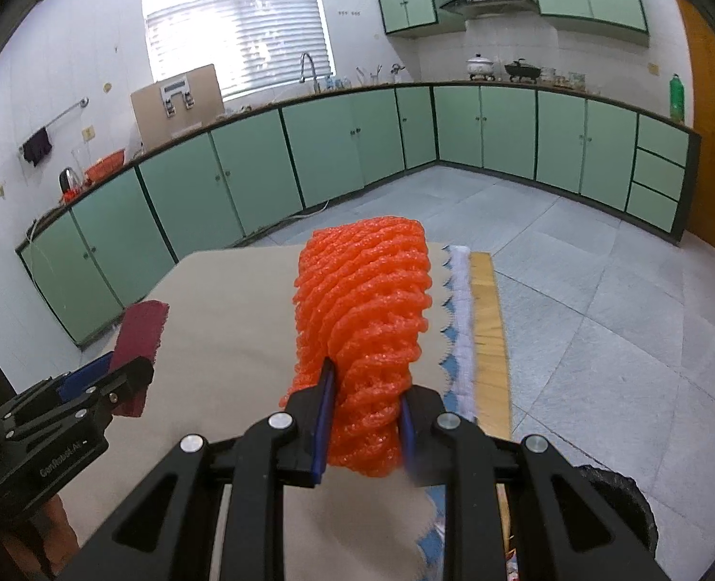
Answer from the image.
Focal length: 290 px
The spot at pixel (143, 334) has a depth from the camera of 0.16 m.
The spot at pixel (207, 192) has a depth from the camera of 1.41 m.
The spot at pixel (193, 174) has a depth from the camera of 1.31 m.
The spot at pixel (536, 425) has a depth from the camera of 0.61 m.
